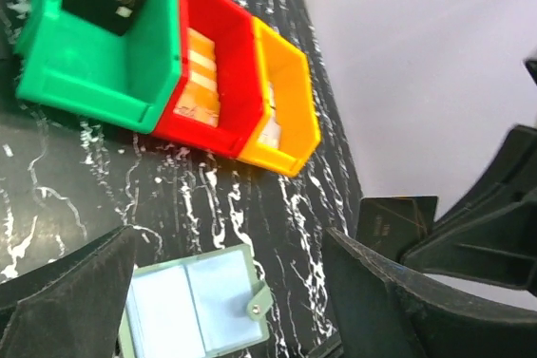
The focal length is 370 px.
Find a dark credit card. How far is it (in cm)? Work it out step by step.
Position in the image: (393, 223)
Endpoints: (357, 228), (431, 228)
Size in pixels = 431 − 357 = 74 px
Physical size ≈ 5.1 cm
Distance from the camera = focal length × physical size ÷ size in pixels = 370 × 5.1 ÷ 74 = 25.5 cm
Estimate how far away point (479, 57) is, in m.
0.64
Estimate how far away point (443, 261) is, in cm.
24.8
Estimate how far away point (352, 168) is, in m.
0.76
